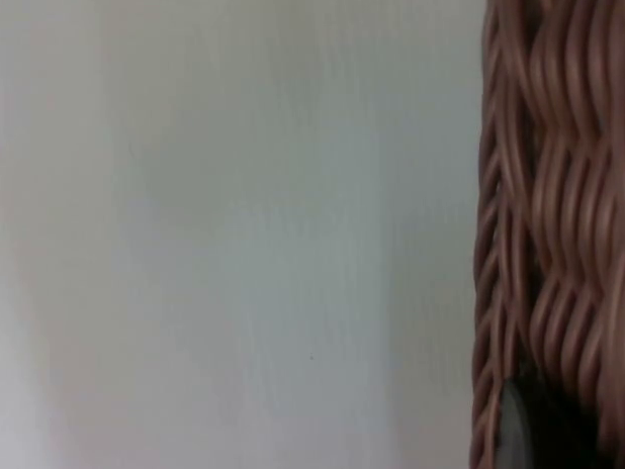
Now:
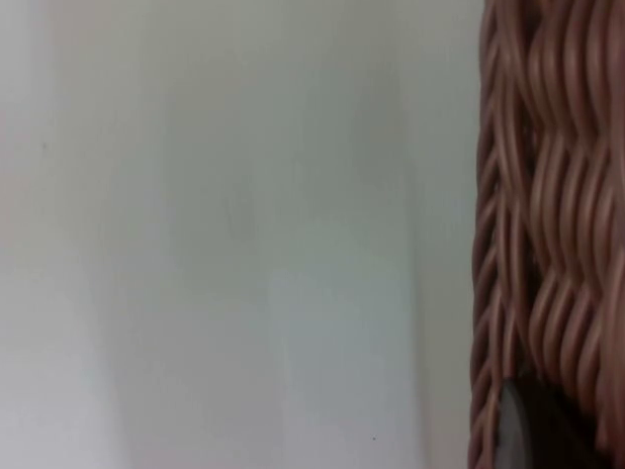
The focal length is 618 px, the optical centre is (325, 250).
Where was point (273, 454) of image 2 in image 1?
[214, 386]
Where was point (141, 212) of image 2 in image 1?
[37, 145]
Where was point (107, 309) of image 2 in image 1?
[14, 252]
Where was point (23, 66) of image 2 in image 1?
out of view
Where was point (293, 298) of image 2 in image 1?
[220, 227]
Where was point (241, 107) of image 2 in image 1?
[138, 22]
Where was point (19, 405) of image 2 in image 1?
out of view
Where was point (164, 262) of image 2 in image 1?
[71, 198]
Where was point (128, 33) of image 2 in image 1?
out of view
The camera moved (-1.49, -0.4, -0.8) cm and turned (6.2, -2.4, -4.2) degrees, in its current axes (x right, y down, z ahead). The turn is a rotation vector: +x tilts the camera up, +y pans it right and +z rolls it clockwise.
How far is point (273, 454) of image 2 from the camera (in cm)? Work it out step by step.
Match in image 1: (214, 386)
Lens distortion: small
Without the rotation = (214, 386) rotated by (-6.2, 2.4, 4.2) degrees = (225, 449)
Shift in x = 225 − 273 = -48 px
Pixels from centre = 225 − 325 = -100 px
Depth = (focal length × move right − pixels from centre × move ahead) / shift = (618 × (-1.49) − (-100) × (-0.8)) / (-48) = (-920.82 − 80) / (-48) = -1000.82 / (-48) = 20.9 cm
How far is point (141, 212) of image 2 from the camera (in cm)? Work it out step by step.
Match in image 1: (37, 145)
Lens distortion: small
Without the rotation = (37, 145) rotated by (-6.2, 2.4, 4.2) degrees = (77, 195)
Shift in x = 77 − 141 = -64 px
Pixels from centre = 77 − 325 = -248 px
Depth = (focal length × move right − pixels from centre × move ahead) / shift = (618 × (-1.49) − (-248) × (-0.8)) / (-64) = (-920.82 − 198.4) / (-64) = -1119.22 / (-64) = 17.5 cm
